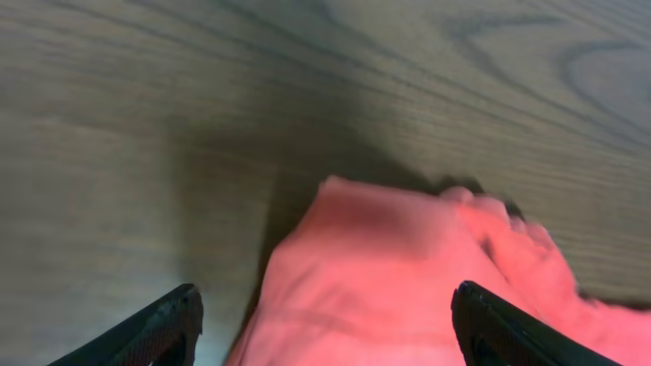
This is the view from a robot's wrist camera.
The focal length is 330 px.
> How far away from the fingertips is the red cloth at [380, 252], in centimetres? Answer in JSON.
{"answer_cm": 8.4}
